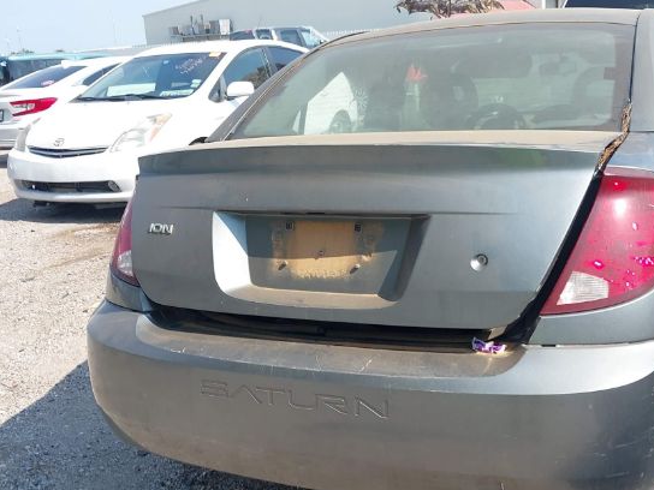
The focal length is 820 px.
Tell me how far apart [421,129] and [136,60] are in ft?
23.9

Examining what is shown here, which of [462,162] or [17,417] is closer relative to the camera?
[462,162]

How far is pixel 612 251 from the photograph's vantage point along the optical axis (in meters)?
1.96

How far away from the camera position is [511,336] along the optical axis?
80.8 inches

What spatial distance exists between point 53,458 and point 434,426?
2.00 metres

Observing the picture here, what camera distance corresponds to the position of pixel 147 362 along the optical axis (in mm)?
2425

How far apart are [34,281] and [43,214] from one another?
9.58ft

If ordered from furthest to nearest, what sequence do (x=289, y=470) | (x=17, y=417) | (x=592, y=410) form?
(x=17, y=417) > (x=289, y=470) > (x=592, y=410)

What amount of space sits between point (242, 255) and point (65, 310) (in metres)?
3.18

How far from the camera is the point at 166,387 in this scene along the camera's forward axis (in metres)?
2.40

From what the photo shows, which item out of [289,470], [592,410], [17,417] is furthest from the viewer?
[17,417]

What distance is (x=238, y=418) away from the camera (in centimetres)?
229

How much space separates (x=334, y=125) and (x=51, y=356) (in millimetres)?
2313

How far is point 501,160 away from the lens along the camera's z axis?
2062mm

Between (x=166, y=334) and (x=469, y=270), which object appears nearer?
(x=469, y=270)

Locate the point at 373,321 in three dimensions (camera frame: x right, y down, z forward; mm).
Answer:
(124, 203, 2163)

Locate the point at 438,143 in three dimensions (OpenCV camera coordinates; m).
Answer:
(0.30, -0.27, 2.18)

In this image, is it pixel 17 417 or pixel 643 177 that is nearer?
pixel 643 177

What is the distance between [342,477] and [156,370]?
0.63 metres

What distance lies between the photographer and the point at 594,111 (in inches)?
101

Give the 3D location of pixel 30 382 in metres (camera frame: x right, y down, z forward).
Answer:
(-1.48, 0.69, 4.20)

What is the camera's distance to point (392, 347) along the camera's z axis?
2171 millimetres

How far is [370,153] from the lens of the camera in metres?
2.23
